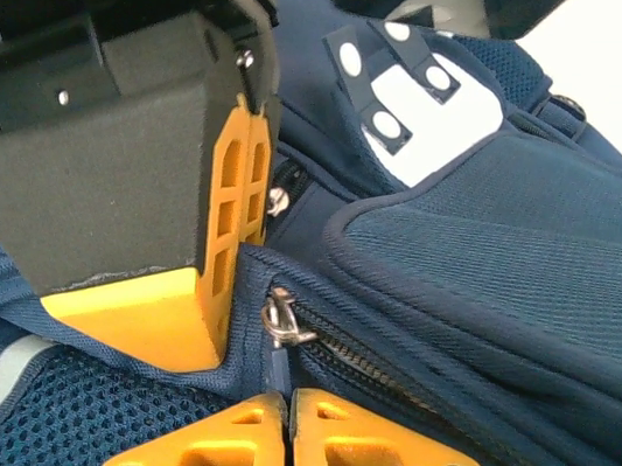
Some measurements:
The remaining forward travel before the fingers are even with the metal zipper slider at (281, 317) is 1.6 centimeters.
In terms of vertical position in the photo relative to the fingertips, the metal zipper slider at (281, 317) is further up.
